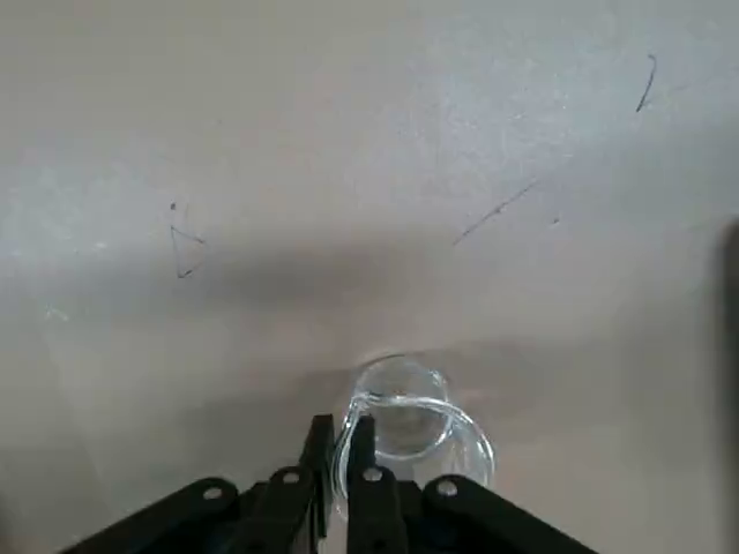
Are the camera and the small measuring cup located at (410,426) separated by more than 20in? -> No
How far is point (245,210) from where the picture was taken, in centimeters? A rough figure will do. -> About 18cm
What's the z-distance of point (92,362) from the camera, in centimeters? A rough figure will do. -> About 20cm
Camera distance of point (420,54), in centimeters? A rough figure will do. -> About 17cm
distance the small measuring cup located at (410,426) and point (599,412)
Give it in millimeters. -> About 82mm
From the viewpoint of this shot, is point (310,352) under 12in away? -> Yes
